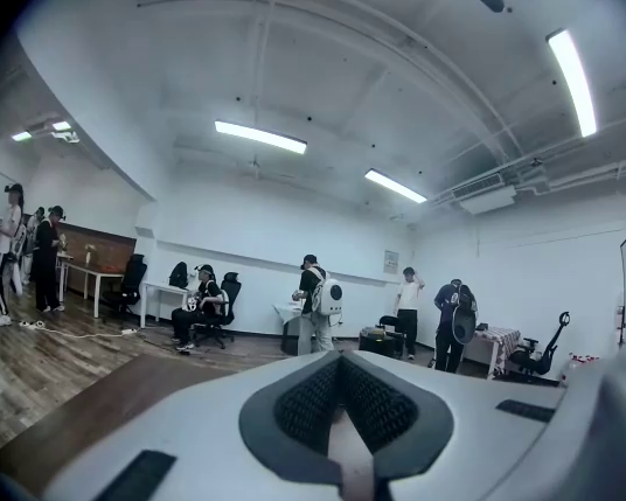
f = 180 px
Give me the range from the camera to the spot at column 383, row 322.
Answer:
Looks like 3.06 m.
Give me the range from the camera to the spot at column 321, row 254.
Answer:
Looks like 4.02 m.
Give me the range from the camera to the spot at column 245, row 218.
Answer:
Looks like 3.70 m.
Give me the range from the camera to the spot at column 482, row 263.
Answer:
Looks like 2.62 m.
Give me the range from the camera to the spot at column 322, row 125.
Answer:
Looks like 2.60 m.
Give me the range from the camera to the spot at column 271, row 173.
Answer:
Looks like 3.71 m.
